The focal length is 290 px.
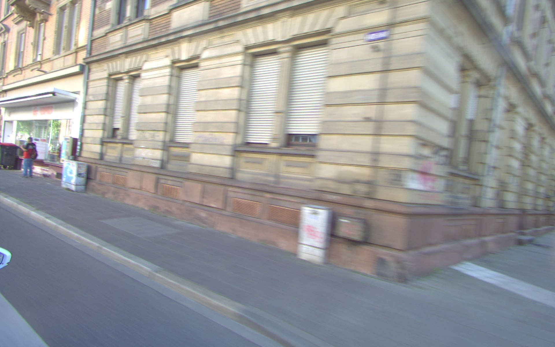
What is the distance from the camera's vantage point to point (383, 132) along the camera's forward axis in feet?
15.5

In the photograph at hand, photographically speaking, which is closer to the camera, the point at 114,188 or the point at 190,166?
the point at 190,166

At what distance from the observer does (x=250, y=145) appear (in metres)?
6.74

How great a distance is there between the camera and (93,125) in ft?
34.6

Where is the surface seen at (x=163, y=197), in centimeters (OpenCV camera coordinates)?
(-325, 44, 802)

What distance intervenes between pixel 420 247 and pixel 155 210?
654cm

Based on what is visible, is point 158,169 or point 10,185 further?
point 10,185

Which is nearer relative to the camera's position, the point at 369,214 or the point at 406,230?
the point at 406,230

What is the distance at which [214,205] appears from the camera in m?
6.77

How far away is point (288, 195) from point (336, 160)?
114 centimetres

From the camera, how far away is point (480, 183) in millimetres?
6912

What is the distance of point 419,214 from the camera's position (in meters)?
4.64

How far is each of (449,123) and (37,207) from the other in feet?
31.0

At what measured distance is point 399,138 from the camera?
461 centimetres

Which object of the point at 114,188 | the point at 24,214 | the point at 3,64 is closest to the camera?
the point at 24,214

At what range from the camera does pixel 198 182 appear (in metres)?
7.14

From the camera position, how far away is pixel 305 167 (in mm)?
5640

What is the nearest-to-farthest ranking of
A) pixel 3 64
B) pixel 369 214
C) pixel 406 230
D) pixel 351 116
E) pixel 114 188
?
pixel 406 230 → pixel 369 214 → pixel 351 116 → pixel 114 188 → pixel 3 64

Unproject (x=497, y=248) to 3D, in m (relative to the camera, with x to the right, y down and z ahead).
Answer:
(5.93, 1.74, 7.72)

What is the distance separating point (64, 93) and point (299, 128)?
10.1m

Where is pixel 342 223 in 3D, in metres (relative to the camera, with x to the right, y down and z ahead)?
(1.05, 0.68, 4.75)

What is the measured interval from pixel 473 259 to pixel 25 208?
10.5 m

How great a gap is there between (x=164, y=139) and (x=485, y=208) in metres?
8.68
